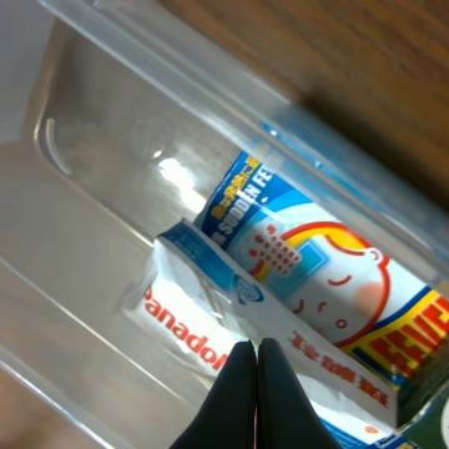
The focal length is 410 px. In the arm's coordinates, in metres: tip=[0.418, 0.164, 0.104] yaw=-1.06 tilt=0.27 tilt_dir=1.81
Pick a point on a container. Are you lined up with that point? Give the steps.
Container: pixel (77, 139)
Where the gripper would land: (308, 237)
Offset right in the image ≈ -0.135 m
Offset up in the image ≈ 0.031 m
Image right, in the arm's axes = (cos(yaw), sin(yaw)) = (cos(-1.06), sin(-1.06)) = (0.489, -0.872)
Image up, in the arm's axes = (-sin(yaw), cos(yaw)) = (0.872, 0.489)
Move = offset right × image right + offset up × image up = -0.135 × (0.489, -0.872) + 0.031 × (0.872, 0.489) = (-0.039, 0.133) m
Target = tip + move = (0.418, 0.164) + (-0.039, 0.133) = (0.379, 0.297) m
Length of the move = √((-0.039)² + 0.133²) = 0.139 m
Lined up (within 0.02 m)? 0.139 ≥ 0.02, so no
